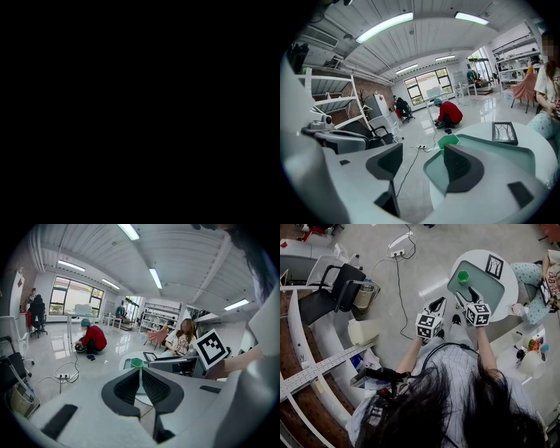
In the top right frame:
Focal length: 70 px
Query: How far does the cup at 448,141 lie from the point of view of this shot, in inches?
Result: Roughly 8.1 in.
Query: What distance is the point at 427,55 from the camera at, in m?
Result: 2.563 m or so.
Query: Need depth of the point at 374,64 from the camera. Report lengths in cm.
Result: About 205.8 cm from the camera.
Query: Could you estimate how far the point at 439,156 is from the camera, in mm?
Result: Around 233 mm.
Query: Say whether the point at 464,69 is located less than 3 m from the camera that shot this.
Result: no
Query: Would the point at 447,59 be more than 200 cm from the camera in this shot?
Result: yes
